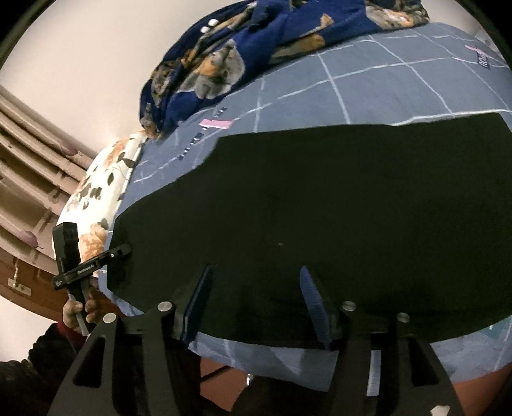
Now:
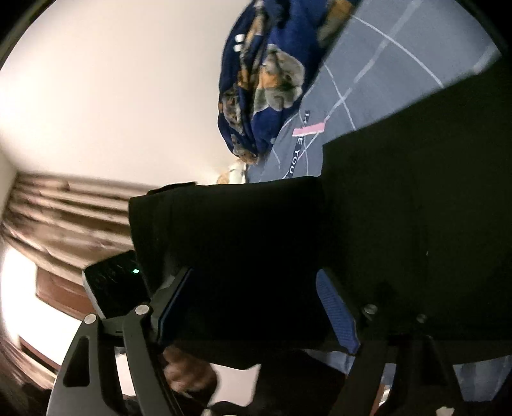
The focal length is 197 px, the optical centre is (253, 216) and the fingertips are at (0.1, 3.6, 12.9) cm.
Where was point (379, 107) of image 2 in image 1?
[285, 123]
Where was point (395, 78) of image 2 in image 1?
[312, 108]
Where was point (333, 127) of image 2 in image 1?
[237, 127]
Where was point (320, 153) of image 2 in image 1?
[213, 143]
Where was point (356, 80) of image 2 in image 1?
[280, 98]
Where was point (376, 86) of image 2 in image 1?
[293, 107]
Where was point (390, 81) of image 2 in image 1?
[307, 108]
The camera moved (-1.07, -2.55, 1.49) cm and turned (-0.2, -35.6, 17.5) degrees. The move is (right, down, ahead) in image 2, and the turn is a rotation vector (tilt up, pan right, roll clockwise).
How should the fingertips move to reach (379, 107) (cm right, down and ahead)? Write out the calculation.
Match in image 1: (285, 123)
Lens distortion: too large to triangulate
Depth: about 15.9 cm
Right of the camera: about 13.9 cm
Down from the camera: about -12.1 cm
Offset = (right, down, depth) - fingertips = (13.9, -12.1, 15.9) - (0.1, 3.6, 12.9) = (13.8, -15.7, 3.0) cm
If I closed now, would that point be between the fingertips? no
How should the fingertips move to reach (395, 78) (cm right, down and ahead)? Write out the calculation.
Match in image 1: (312, 108)
Lens distortion: too large to triangulate
Depth: about 12.9 cm
Right of the camera: about 15.1 cm
Down from the camera: about -14.8 cm
Offset = (right, down, depth) - fingertips = (15.1, -14.8, 12.9) - (0.1, 3.6, 12.9) = (15.0, -18.4, 0.0) cm
If I closed now, would that point be between the fingertips? no
